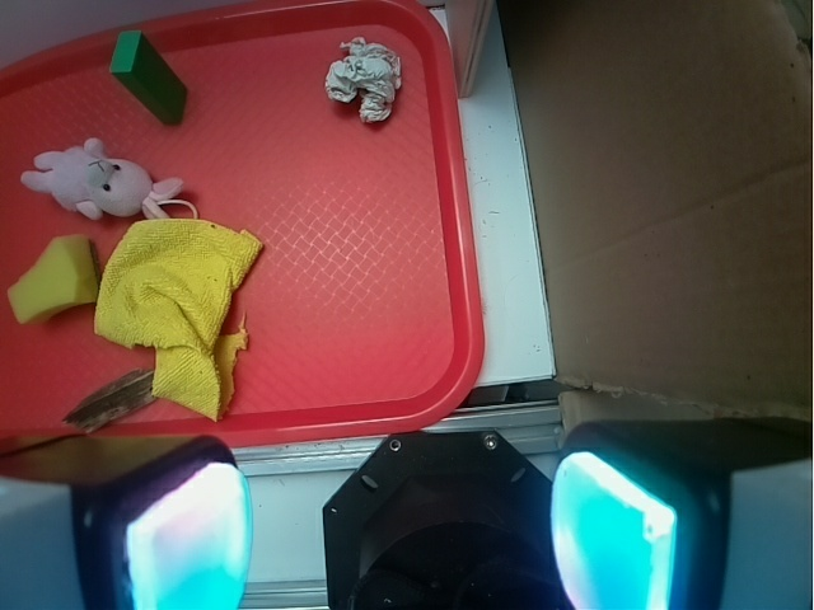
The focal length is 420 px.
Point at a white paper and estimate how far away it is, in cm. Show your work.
Pixel: (363, 80)
Endpoints: (332, 63), (395, 94)
Apparent size = sqrt((395 - 332)^2 + (94 - 63)^2) = 70 px
Physical size ≈ 4.9 cm
Distance = focal length * physical size / apparent size = 420 * 4.9 / 70 = 29.4 cm
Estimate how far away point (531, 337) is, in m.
0.300
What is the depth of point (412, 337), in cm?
30.1
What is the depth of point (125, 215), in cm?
29.9
